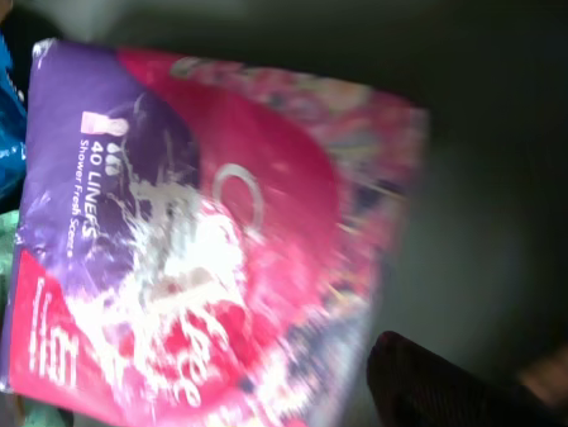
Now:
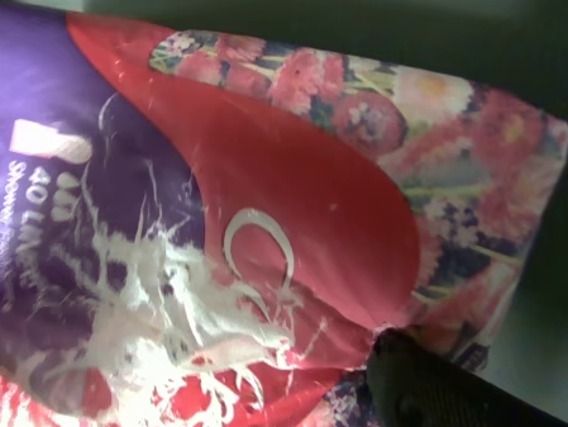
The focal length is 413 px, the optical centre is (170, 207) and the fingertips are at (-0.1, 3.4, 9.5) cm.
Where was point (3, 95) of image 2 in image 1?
[74, 98]
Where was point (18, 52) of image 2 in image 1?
[85, 71]
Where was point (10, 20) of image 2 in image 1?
[80, 52]
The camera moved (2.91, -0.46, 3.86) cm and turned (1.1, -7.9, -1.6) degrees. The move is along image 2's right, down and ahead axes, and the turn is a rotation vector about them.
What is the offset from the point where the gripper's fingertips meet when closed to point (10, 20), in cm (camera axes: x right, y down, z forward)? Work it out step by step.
Match in image 1: (80, 52)
Lens distortion: small
Corrected for the turn = (80, 52) rotated by (-1.1, 7.9, 1.6) degrees = (143, 62)
Disparity in x = 143 - 10 = 133 px
Pixels from centre = 143 - 170 = -27 px
Depth = (focal length × move right - pixels from centre × move ahead) / disparity = (413 × 2.91 - (-27) × 3.86) / 133 = (1201.83 - (-104.22)) / 133 = 1306.05 / 133 = 9.8 cm
Right of the camera = (x - centre x) × depth / focal length = (10 - 170) × 9.8 / 413 = -3.8 cm
Down from the camera = (y - centre y) × depth / focal length = (20 - 207) × 9.8 / 413 = -4.4 cm
Offset = (right, down, depth) - fingertips = (-3.8, -4.4, 9.8) - (-0.1, 3.4, 9.5) = (-3.7, -7.8, 0.3) cm
If I closed now, would that point be between the fingertips? no
